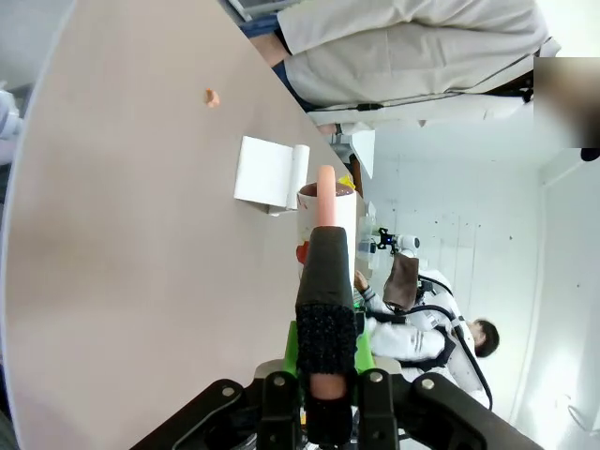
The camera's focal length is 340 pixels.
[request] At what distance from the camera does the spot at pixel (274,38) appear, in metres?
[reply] 0.694 metres
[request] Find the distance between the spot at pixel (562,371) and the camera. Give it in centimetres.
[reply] 219.7 centimetres
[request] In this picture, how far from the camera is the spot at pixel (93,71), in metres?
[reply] 0.251 metres
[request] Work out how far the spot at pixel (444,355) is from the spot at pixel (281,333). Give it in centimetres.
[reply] 68.3 centimetres
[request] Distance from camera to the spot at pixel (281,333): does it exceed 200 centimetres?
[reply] No
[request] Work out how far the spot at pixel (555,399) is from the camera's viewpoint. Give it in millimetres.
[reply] 2166 millimetres
